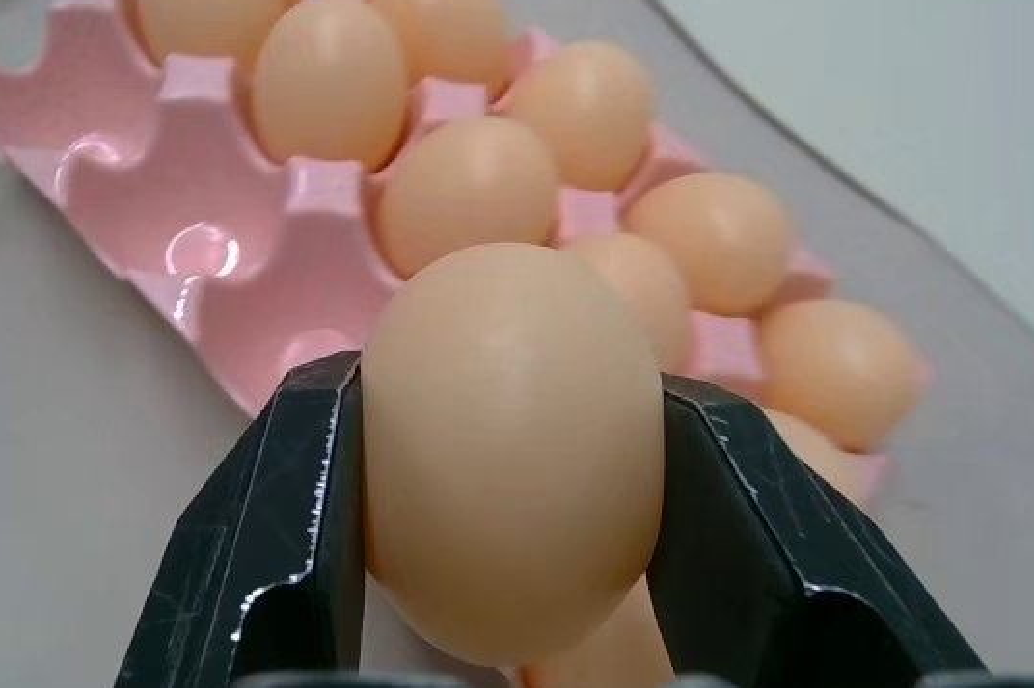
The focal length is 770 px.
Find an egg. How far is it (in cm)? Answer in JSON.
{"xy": [512, 448], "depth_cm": 7.9}
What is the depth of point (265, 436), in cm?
7.5
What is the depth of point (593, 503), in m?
0.080
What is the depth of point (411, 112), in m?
0.198
